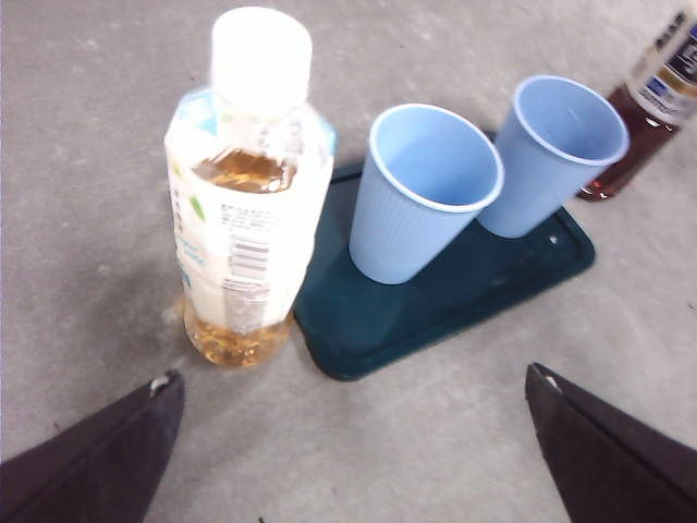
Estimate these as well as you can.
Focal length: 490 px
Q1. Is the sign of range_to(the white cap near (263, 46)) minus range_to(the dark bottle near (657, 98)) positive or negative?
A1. Negative

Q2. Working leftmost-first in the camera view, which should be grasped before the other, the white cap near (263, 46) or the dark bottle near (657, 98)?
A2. The white cap

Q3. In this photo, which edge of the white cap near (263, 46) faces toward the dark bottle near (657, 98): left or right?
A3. Right

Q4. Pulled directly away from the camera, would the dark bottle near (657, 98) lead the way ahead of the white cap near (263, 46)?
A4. Yes

